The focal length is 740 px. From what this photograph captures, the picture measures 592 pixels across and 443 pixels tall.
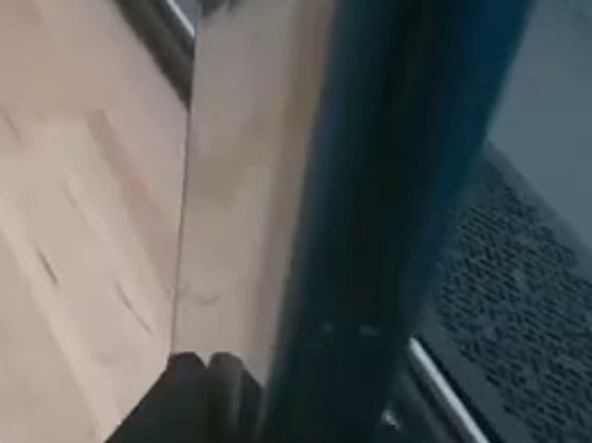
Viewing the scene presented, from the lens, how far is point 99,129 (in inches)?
16.32

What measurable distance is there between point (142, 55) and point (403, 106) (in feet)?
1.424

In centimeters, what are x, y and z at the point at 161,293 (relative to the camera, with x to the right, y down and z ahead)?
(-6.8, 3.6, 36.9)

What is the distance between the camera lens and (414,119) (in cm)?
5.2

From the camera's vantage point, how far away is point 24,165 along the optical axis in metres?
0.379

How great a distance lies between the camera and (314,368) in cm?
6.2

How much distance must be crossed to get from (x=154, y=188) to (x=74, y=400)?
0.133m

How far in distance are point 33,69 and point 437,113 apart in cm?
41.0

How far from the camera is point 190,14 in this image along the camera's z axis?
47.4 centimetres

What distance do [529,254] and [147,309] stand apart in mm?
429

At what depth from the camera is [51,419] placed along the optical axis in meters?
0.309

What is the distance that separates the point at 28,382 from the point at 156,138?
0.554 feet

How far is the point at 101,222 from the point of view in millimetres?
379

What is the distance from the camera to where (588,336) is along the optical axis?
66.1 cm

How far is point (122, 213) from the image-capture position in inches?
15.27

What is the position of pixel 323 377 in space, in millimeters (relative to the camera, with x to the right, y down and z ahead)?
(2, 13, 62)

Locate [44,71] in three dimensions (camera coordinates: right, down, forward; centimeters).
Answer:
(-14.7, -8.8, 42.2)

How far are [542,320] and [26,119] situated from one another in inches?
17.78
